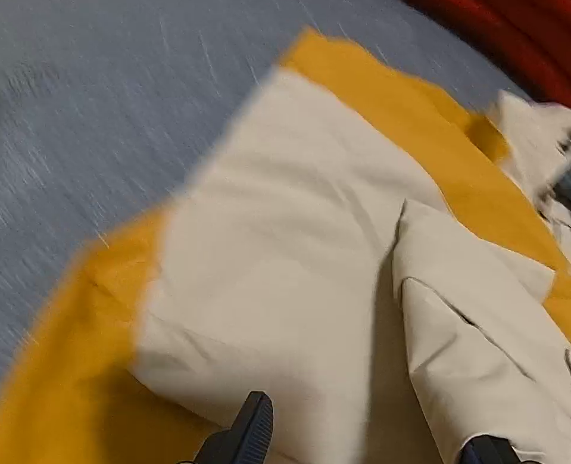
Which one is closer to the lens, the spot at pixel column 368, row 61 or the spot at pixel column 519, row 247, in this image? The spot at pixel column 519, row 247, it seems.
Okay, how far behind the spot at pixel column 479, row 130 does the spot at pixel column 349, row 37 sit? About 0.067 metres further away.
From the camera, how far is the spot at pixel column 172, row 114? Somewhere near 0.236 metres.
Need to know the nearer one: the spot at pixel column 395, row 463 or the spot at pixel column 506, row 105. It's the spot at pixel column 395, row 463.
Any idea how far the spot at pixel column 349, row 37 is from the spot at pixel column 519, row 247? Looks like 0.275 metres.
